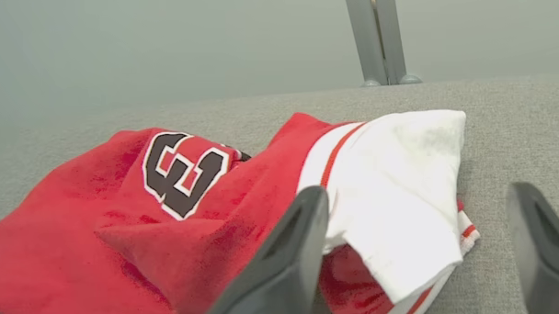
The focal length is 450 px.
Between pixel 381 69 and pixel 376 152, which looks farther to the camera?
pixel 381 69

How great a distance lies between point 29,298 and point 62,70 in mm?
778

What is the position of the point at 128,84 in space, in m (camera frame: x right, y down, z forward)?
(-0.271, -0.136, 0.937)

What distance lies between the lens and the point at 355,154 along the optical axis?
0.644ft

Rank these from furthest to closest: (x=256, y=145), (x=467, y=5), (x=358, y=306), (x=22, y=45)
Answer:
(x=22, y=45)
(x=467, y=5)
(x=256, y=145)
(x=358, y=306)

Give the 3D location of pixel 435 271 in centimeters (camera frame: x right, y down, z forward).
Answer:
(5.1, 3.9, 14.4)

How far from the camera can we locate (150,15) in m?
0.833

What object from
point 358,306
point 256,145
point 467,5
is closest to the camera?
point 358,306

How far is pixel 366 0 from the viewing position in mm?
684

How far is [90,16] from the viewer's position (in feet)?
2.878

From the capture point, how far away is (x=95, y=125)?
530 mm

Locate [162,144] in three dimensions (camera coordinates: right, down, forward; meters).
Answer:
(-0.068, -0.008, 0.302)

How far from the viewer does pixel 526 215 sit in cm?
8.4

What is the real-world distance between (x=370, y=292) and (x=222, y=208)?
81 mm

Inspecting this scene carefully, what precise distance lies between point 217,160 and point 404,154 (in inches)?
4.11

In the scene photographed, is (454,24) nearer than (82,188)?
No

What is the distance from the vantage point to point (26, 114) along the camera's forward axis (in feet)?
3.532

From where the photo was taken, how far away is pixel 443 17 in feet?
2.144

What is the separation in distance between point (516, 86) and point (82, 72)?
2.705 feet

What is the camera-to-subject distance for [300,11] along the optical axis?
28.82 inches

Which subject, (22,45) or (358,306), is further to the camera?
(22,45)

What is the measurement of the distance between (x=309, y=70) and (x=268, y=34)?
0.282 feet

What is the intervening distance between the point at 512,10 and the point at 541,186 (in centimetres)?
47.8
